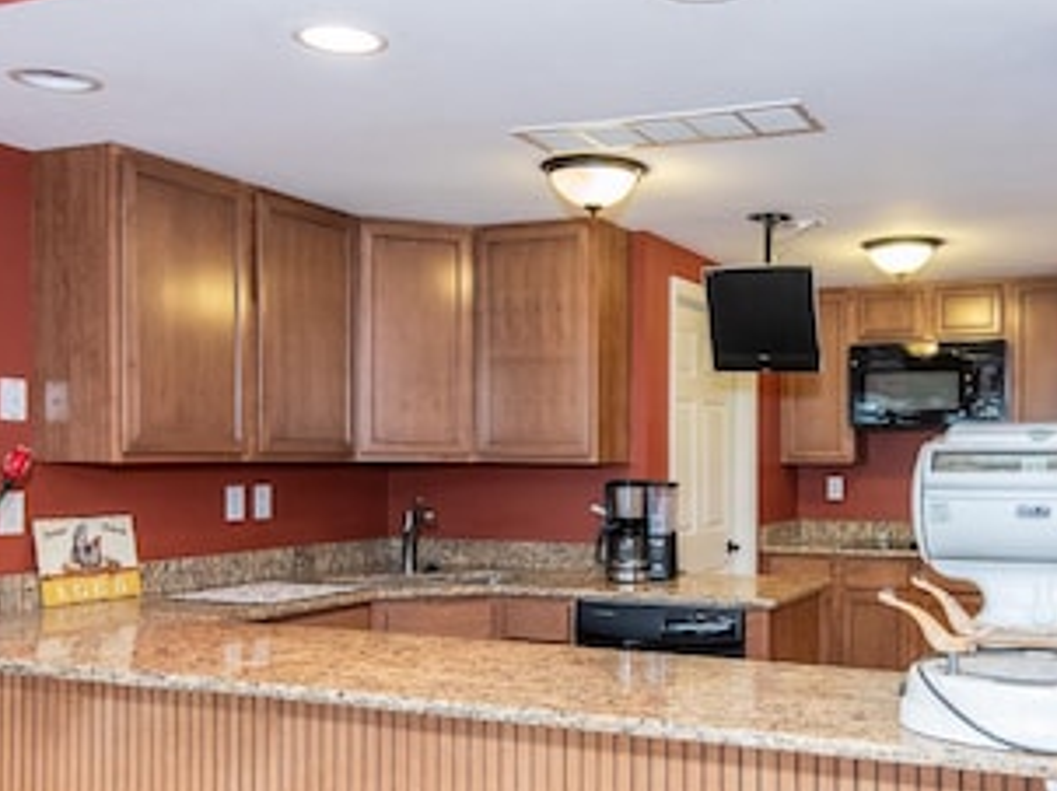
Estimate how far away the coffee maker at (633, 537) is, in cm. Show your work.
Opposite edges: (634, 478), (634, 583)
Physical span ≈ 38.6 cm
Span in pixels = 583 − 478 = 105 px
Focal length ≈ 1250 px
Distance = focal length × physical span ÷ span in pixels = 1250 × 38.6 ÷ 105 = 459.5 cm
